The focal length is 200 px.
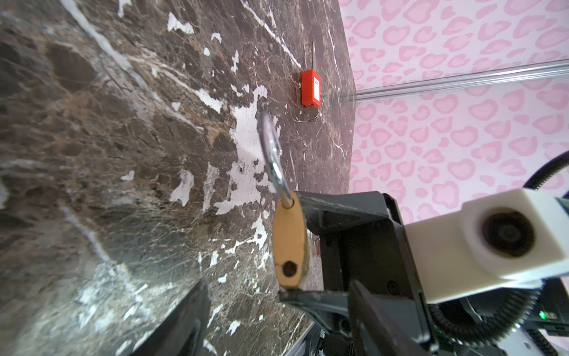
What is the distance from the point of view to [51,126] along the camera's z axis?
8.6cm

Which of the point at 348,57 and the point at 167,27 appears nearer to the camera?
the point at 167,27

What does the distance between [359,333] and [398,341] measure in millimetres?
27

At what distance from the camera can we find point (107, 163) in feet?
0.340

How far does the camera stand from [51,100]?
0.085 metres

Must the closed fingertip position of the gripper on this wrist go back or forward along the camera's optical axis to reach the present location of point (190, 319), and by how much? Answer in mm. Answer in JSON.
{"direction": "back", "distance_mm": 21}

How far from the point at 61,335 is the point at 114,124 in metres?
0.097

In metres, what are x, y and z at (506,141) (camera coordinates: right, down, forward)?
(0.736, -0.107, 0.635)

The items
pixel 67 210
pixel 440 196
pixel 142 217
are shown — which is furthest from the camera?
pixel 440 196

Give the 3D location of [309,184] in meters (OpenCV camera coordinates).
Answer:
(0.061, 0.012, 0.372)

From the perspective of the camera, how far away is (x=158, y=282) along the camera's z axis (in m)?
0.130

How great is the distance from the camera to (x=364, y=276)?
6.09 inches

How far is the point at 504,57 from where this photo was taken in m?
0.612

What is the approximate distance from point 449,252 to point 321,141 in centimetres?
32.5

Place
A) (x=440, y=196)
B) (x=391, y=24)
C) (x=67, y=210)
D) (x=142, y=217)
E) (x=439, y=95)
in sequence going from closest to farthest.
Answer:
1. (x=67, y=210)
2. (x=142, y=217)
3. (x=391, y=24)
4. (x=440, y=196)
5. (x=439, y=95)

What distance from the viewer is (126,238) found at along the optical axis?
0.113 metres

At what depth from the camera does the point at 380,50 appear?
0.653 m

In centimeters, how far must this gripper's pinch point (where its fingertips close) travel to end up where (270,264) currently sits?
17.3

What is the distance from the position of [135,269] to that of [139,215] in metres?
0.030

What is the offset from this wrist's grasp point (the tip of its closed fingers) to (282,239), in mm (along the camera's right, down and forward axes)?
(4, -21, 10)

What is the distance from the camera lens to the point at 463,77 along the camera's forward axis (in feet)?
2.272

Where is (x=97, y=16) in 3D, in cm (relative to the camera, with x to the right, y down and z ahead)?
(-8.7, -7.4, 9.7)

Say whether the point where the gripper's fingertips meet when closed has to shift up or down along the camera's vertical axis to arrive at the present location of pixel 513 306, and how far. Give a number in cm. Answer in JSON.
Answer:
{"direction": "down", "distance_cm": 3.5}

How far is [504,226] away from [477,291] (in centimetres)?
4.0

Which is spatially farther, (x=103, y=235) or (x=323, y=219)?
(x=323, y=219)

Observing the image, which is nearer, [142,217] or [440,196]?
[142,217]

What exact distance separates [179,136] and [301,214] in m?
0.097
